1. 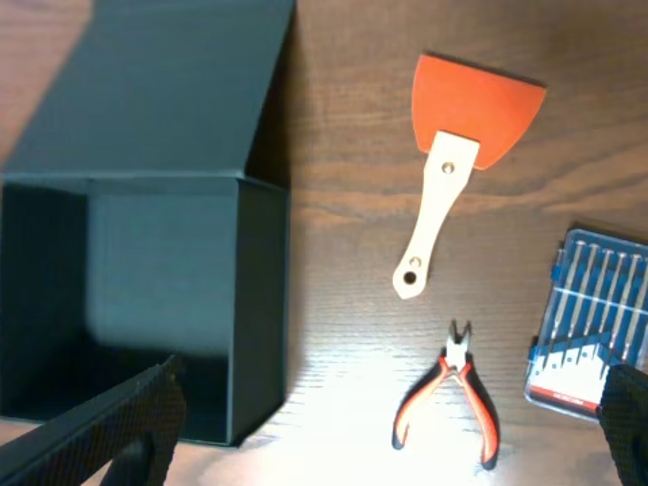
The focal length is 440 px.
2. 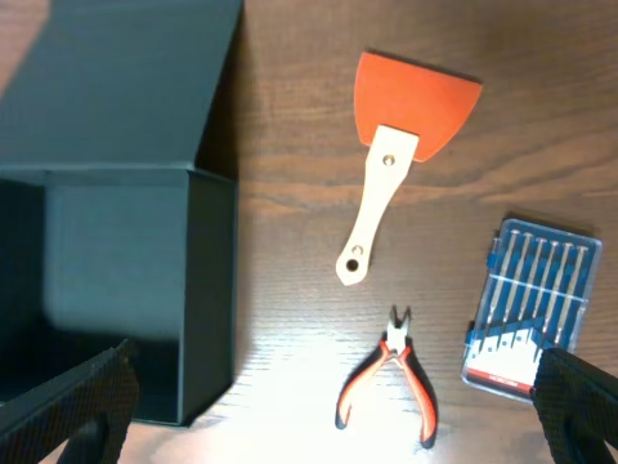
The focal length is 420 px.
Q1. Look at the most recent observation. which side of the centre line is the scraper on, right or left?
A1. Right.

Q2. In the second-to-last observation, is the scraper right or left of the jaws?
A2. Right.

